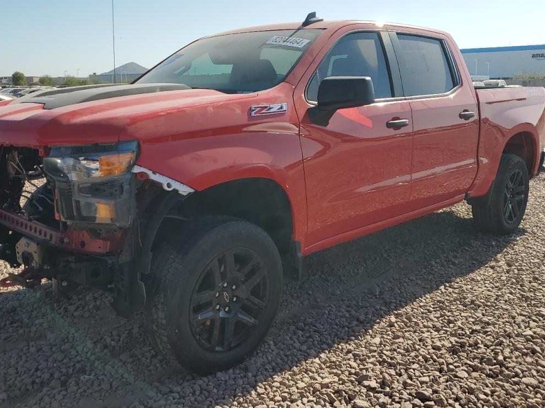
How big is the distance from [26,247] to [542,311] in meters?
3.44

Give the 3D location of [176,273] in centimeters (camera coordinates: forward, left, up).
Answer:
(286, 49, -36)

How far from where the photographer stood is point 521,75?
203 ft

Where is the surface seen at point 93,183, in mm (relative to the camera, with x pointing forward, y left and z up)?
(2660, 858, 98)

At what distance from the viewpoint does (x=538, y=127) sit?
19.5ft

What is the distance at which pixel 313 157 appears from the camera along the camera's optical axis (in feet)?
11.4

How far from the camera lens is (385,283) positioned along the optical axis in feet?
15.0

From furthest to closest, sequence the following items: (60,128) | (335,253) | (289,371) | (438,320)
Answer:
(335,253) > (438,320) > (289,371) > (60,128)

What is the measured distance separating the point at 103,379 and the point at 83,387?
0.42 ft

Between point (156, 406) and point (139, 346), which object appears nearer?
point (156, 406)

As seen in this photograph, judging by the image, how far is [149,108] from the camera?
282 centimetres

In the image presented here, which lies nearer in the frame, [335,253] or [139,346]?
[139,346]

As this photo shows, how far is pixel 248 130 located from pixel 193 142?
1.26ft

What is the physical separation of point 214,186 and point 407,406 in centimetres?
155

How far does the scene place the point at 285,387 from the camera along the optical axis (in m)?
3.07

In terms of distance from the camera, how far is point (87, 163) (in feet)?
8.66

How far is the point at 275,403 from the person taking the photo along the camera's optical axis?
9.54ft

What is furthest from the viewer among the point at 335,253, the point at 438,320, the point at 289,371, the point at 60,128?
the point at 335,253

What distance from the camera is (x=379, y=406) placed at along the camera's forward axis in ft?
9.42

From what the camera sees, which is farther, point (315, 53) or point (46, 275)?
point (315, 53)

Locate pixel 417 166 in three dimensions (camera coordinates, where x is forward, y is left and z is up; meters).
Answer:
(4.39, -1.14, 0.30)

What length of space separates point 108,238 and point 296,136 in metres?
1.27

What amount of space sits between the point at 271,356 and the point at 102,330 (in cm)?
119
